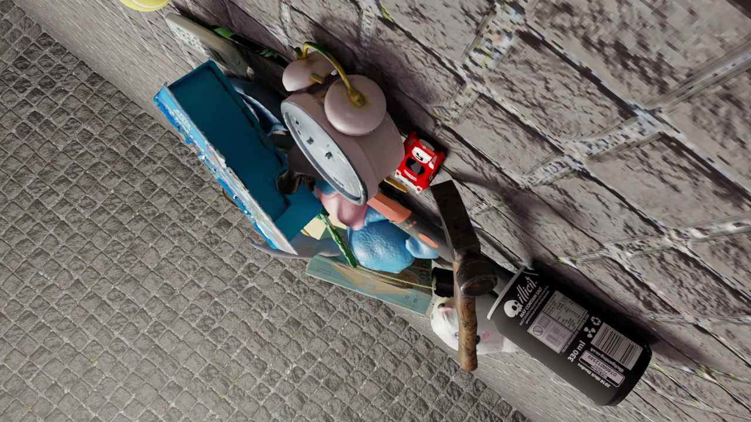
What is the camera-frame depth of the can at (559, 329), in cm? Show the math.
Opposite edges: (505, 287), (637, 382)
Real size parallel to the image plane ≈ 16.7 cm
Size in pixels = sqrt((637 - 505)^2 + (382 - 287)^2) = 163 px
Focal length ≈ 540 px
Depth = focal length * real size / size in pixels = 540 * 16.7 / 163 = 55.3 cm
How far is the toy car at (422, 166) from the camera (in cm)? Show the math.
Opposite edges: (430, 144), (402, 183)
Real size parallel to the image plane ≈ 4.6 cm
Size in pixels = sqrt((430 - 402)^2 + (183 - 144)^2) = 48 px
Depth = focal length * real size / size in pixels = 540 * 4.6 / 48 = 51.8 cm
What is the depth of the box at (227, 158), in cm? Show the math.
Opposite edges: (164, 85), (299, 252)
Real size parallel to the image plane ≈ 26.3 cm
Size in pixels = sqrt((299 - 164)^2 + (252 - 85)^2) = 215 px
Depth = focal length * real size / size in pixels = 540 * 26.3 / 215 = 66.1 cm
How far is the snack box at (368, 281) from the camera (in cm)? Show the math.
Opposite edges: (308, 260), (431, 301)
Real size parallel to the image plane ≈ 20.8 cm
Size in pixels = sqrt((431 - 308)^2 + (301 - 260)^2) = 130 px
Depth = focal length * real size / size in pixels = 540 * 20.8 / 130 = 86.4 cm
